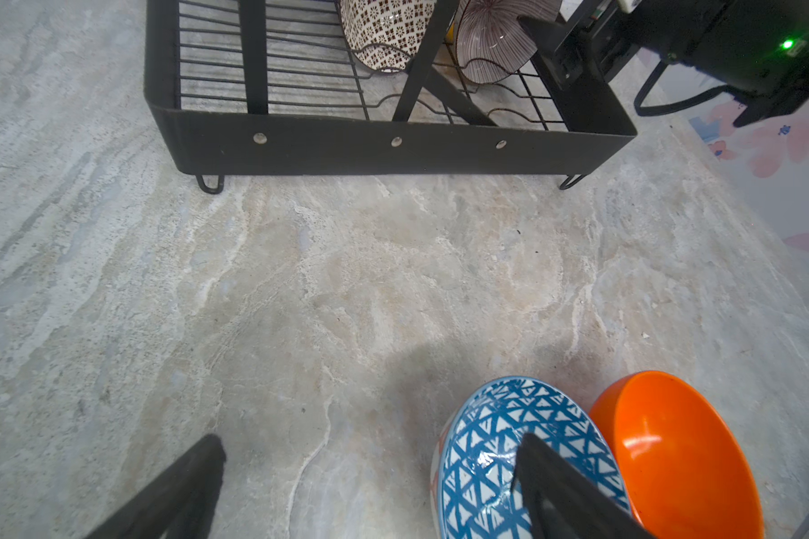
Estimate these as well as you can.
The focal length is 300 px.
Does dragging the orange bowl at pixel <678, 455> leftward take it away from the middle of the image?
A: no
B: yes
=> A
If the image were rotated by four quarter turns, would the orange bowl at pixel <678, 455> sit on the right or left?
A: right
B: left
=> A
